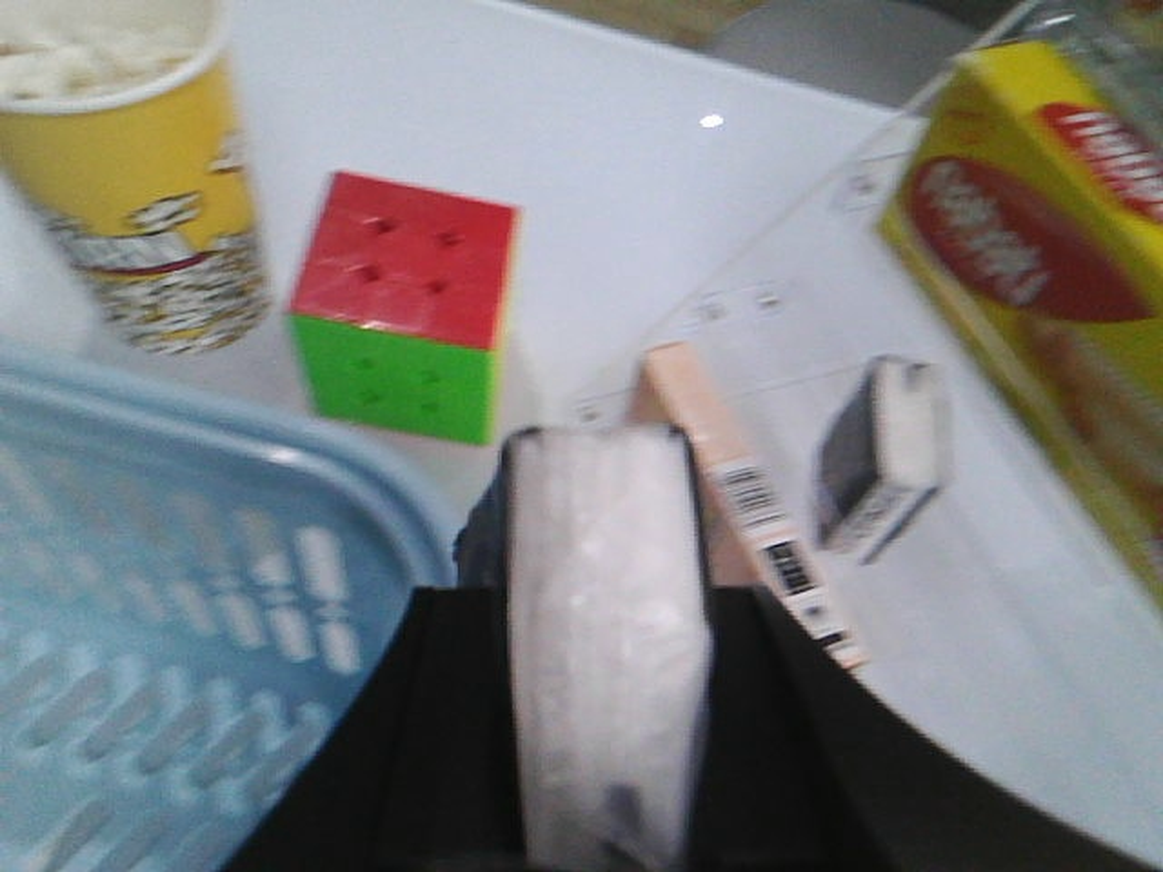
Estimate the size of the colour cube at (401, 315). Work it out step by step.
Real span ≈ 11.5 cm
Edge pixels: (381, 424), (426, 188)
Apparent span = √((426 - 381)² + (424 - 188)²) = 240 px
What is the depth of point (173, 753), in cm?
35.6
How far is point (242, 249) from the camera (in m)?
0.416
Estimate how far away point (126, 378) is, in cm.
23.9
